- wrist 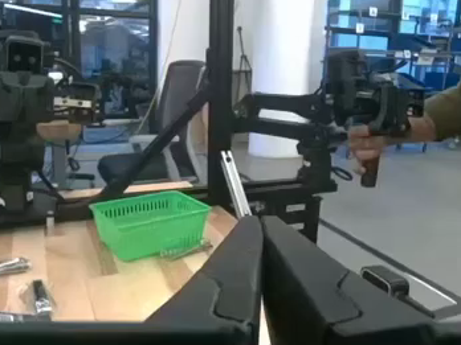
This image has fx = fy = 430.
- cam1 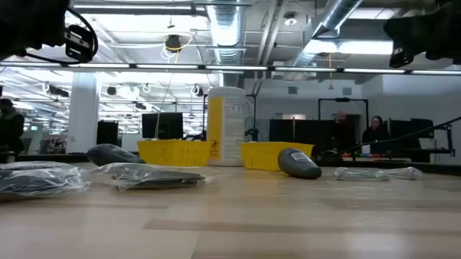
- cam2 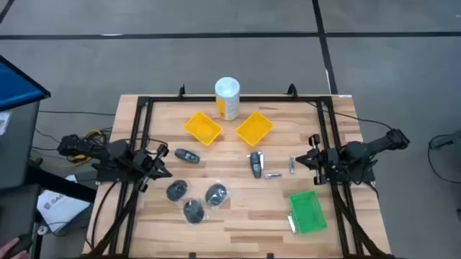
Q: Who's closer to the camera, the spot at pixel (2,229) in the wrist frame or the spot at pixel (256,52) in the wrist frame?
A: The spot at pixel (2,229) in the wrist frame
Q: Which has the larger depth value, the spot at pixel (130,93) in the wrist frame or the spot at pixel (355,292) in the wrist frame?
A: The spot at pixel (130,93) in the wrist frame
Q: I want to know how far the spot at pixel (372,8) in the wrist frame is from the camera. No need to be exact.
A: 4.9 metres
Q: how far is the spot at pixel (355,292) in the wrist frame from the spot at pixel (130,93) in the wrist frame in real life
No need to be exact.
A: 2.0 metres
